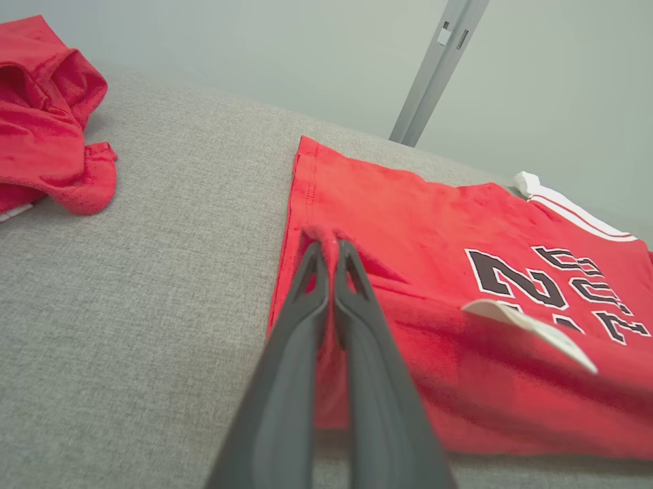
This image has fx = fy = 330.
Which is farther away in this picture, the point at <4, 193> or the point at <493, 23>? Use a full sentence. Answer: Checking the point at <4, 193> against the point at <493, 23>, the farther from the camera turns out to be the point at <493, 23>.
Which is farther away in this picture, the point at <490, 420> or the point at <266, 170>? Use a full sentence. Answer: Checking the point at <490, 420> against the point at <266, 170>, the farther from the camera turns out to be the point at <266, 170>.
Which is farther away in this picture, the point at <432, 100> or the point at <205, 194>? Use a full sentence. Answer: Checking the point at <432, 100> against the point at <205, 194>, the farther from the camera turns out to be the point at <432, 100>.
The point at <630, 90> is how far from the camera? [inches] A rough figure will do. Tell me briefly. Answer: The scene depth at the point at <630, 90> is 26 in.
